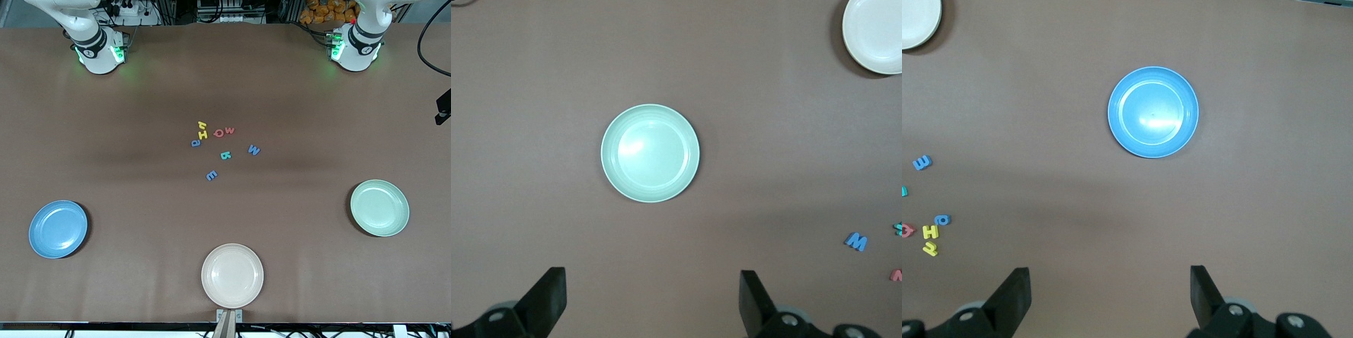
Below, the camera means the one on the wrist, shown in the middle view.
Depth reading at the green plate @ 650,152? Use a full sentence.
The green plate @ 650,152 appears at a camera distance of 621 mm.
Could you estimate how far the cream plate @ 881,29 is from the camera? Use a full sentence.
The cream plate @ 881,29 appears at a camera distance of 619 mm.
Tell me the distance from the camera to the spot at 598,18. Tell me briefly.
The spot at 598,18 is at a depth of 614 mm.
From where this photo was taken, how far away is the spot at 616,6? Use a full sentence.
In this image, the depth of the spot at 616,6 is roughly 614 mm.
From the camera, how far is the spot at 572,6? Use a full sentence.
The estimated depth of the spot at 572,6 from the camera is 613 mm.
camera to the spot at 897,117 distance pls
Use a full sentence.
Along the camera's viewing axis, the spot at 897,117 is 630 mm out.
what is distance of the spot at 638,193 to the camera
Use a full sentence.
From the lens, the spot at 638,193 is about 613 mm away.
